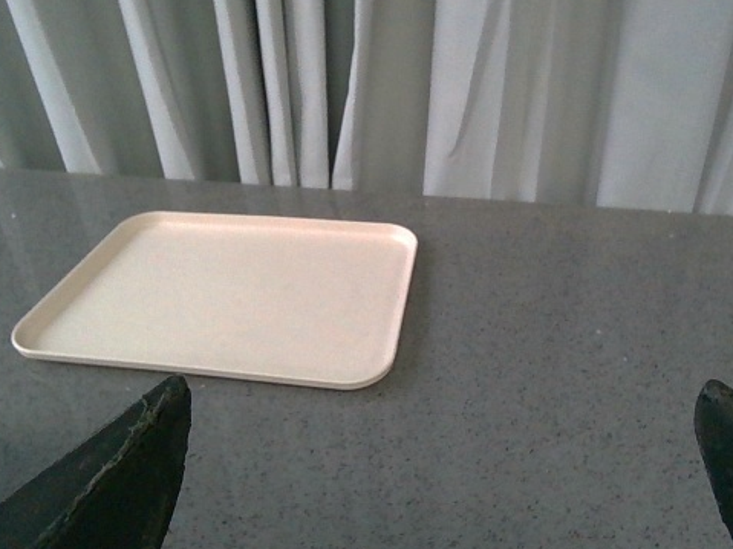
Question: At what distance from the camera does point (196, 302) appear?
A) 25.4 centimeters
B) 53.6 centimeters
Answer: B) 53.6 centimeters

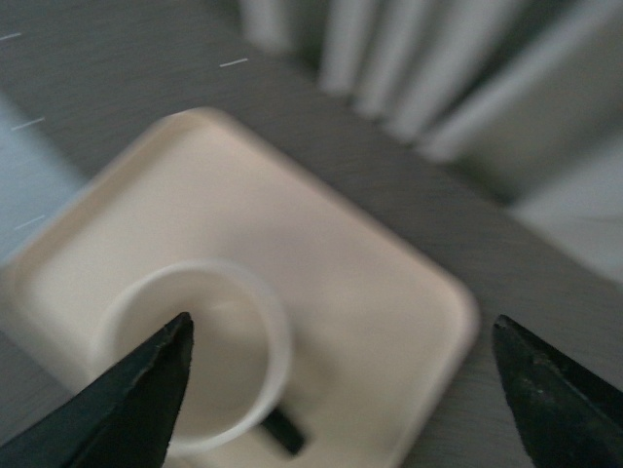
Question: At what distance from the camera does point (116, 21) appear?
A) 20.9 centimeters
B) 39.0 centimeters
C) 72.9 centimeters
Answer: B) 39.0 centimeters

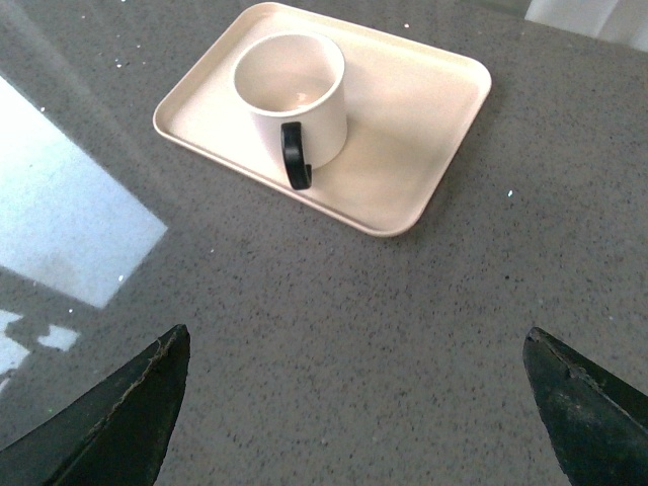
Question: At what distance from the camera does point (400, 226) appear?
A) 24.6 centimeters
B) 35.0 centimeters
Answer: B) 35.0 centimeters

